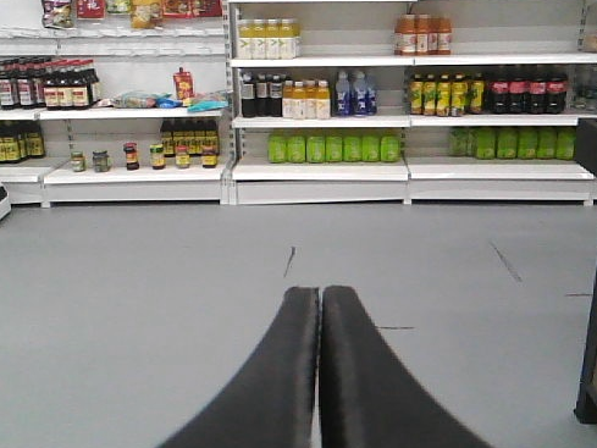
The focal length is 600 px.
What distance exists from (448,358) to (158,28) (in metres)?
2.265

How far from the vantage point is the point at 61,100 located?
9.860 ft

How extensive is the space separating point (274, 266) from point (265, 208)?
0.667m

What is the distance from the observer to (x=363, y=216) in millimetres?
2854

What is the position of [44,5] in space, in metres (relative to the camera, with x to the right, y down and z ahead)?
(-1.289, -1.114, 3.065)

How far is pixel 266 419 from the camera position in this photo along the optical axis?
0.074 meters

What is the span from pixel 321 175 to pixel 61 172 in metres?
1.332

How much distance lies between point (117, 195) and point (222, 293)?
115.9 centimetres

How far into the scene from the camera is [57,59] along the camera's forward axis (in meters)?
3.199

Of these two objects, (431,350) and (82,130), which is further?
(82,130)

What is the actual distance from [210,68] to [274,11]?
0.460 m

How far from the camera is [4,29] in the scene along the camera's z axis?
10.455 feet

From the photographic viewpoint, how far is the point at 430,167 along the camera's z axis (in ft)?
9.992

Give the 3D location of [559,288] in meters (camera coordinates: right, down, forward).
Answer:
(0.930, 0.230, 2.146)

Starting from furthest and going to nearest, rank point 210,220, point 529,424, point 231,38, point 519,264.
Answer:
1. point 231,38
2. point 210,220
3. point 519,264
4. point 529,424

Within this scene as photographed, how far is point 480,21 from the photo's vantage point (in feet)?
9.839

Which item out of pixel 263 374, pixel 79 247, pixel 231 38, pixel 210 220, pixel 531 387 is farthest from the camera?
pixel 231 38

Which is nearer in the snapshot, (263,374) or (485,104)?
(263,374)

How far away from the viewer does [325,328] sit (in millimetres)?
99

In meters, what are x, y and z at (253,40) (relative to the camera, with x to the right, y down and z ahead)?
(-0.219, -0.883, 2.866)

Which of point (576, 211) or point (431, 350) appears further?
point (576, 211)

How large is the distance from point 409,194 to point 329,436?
2944 mm

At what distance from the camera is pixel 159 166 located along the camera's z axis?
10.255 ft
